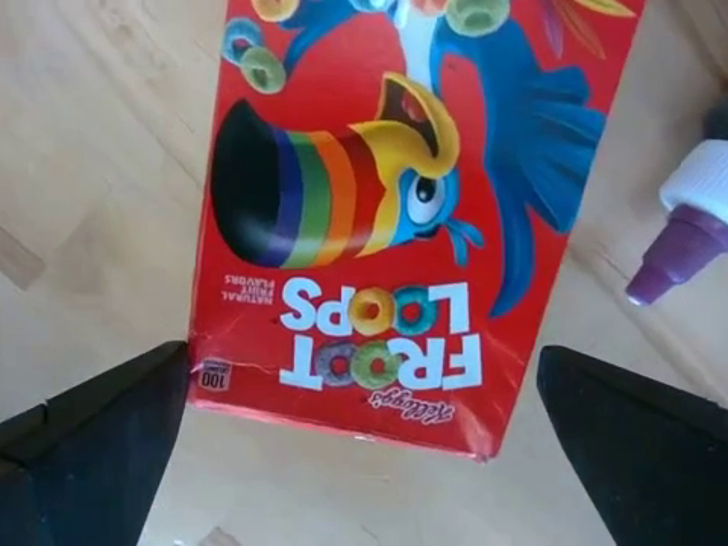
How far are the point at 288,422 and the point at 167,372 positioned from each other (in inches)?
1.20

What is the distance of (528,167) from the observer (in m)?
0.093

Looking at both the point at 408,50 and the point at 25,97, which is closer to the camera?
the point at 408,50

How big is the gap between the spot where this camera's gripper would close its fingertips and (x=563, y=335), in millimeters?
69

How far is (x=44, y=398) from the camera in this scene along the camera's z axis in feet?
0.479

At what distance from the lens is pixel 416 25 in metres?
0.086

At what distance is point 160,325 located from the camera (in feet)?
0.467

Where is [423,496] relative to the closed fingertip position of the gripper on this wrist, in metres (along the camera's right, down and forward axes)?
(0.018, 0.052, 0.049)

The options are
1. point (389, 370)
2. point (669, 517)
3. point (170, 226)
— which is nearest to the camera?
point (669, 517)

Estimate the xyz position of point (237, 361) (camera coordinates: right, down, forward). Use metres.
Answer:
(-0.027, 0.019, 0.103)

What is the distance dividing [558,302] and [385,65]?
89 millimetres

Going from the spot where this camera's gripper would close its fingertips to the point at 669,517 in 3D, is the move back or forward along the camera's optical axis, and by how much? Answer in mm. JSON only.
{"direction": "back", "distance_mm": 33}

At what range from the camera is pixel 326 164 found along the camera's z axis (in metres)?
0.093

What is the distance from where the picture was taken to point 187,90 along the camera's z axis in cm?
12.9

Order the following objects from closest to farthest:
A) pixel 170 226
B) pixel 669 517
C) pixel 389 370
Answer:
pixel 669 517
pixel 389 370
pixel 170 226

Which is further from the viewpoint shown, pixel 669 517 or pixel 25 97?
pixel 25 97

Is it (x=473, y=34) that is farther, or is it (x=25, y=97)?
(x=25, y=97)

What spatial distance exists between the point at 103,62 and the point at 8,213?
52 millimetres

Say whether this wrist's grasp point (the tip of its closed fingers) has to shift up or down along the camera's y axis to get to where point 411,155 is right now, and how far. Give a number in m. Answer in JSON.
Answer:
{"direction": "up", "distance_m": 0.042}

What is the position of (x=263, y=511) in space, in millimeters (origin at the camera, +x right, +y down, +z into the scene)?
(-33, 79, 158)

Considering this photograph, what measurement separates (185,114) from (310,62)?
57 millimetres

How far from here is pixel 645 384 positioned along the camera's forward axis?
3.44 inches

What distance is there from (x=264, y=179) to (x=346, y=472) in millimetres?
103

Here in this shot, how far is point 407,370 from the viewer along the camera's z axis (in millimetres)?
104

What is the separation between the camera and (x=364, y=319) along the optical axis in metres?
0.102

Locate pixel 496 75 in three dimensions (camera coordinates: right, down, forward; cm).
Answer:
(2.3, -3.5, 8.9)

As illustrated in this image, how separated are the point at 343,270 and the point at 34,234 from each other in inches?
3.92
